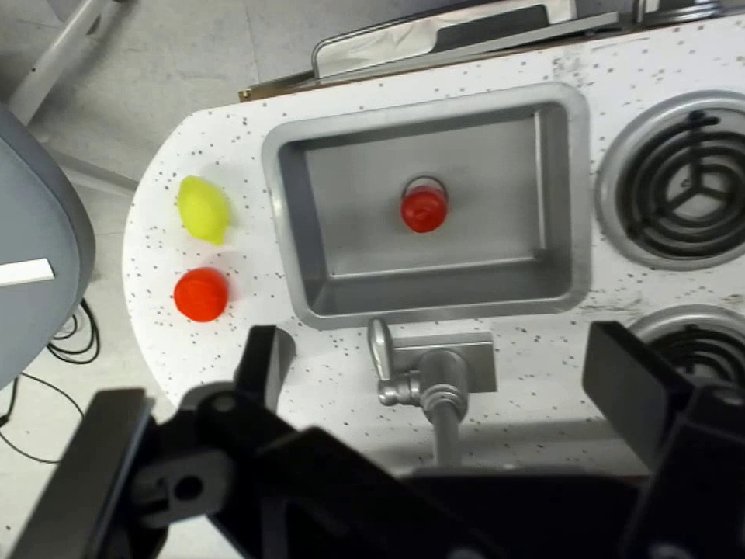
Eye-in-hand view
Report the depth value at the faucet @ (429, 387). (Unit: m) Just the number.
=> 0.441
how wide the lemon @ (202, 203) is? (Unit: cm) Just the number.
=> 4.4
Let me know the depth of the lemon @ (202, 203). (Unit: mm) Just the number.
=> 452
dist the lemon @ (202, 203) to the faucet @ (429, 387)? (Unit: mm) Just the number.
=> 230
